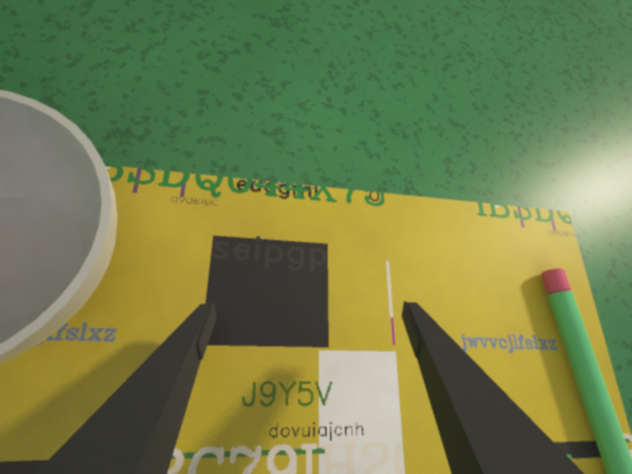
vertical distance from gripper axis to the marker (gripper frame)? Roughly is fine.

5 centimetres down

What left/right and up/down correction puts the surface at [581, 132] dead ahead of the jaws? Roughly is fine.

19 centimetres to the right; 4 centimetres up

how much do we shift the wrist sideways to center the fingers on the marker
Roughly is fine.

14 centimetres to the right

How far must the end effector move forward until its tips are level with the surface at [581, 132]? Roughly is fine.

14 centimetres

